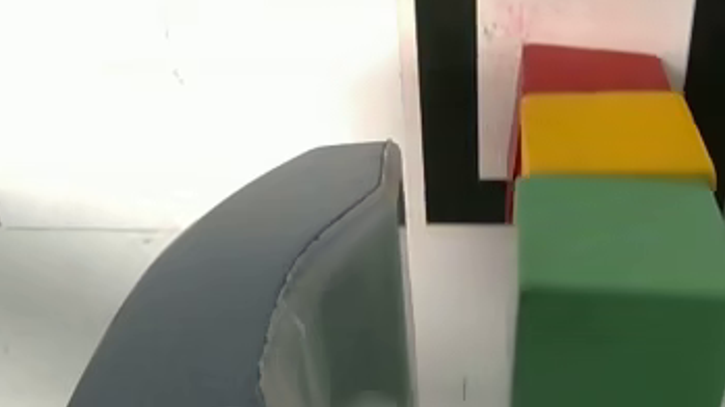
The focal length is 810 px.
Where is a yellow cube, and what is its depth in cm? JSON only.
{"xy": [574, 131], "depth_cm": 19.0}
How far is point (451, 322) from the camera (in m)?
0.301
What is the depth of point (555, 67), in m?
0.228
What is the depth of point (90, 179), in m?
0.286
